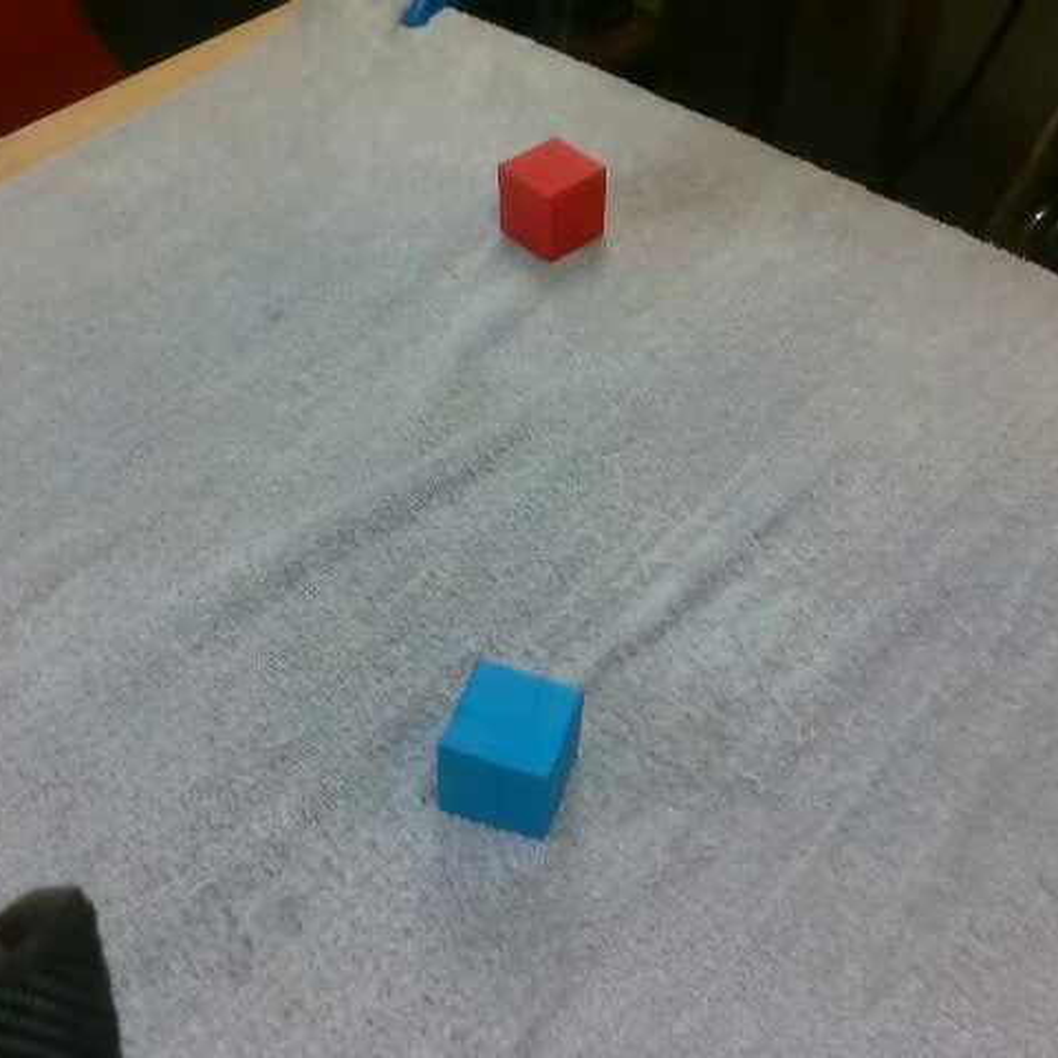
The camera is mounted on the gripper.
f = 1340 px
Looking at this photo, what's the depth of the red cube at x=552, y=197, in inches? 23.8 inches
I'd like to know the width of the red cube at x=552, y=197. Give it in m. 0.050 metres
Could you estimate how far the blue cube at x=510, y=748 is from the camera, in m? 0.413 metres
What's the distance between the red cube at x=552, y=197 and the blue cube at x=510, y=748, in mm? 293 millimetres
